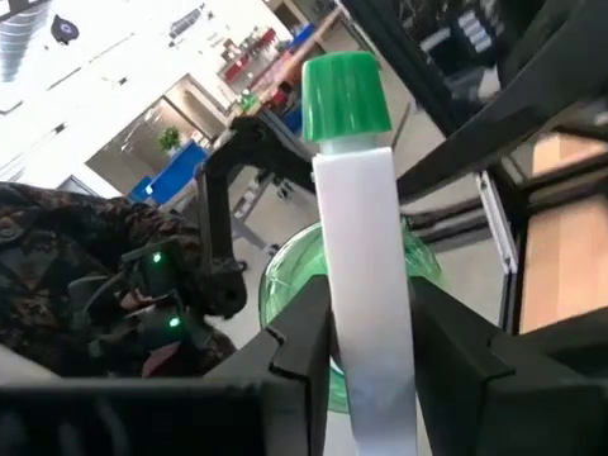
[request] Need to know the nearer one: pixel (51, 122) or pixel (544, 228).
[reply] pixel (544, 228)
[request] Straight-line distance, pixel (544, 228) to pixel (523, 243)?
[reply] 1.4in
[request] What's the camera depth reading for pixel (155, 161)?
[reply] 189.3in
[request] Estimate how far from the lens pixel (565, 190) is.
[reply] 23.0in
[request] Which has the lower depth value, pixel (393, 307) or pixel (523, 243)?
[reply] pixel (393, 307)
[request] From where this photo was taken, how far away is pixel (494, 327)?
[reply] 2.9in
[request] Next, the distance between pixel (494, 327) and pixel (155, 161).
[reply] 200.7in
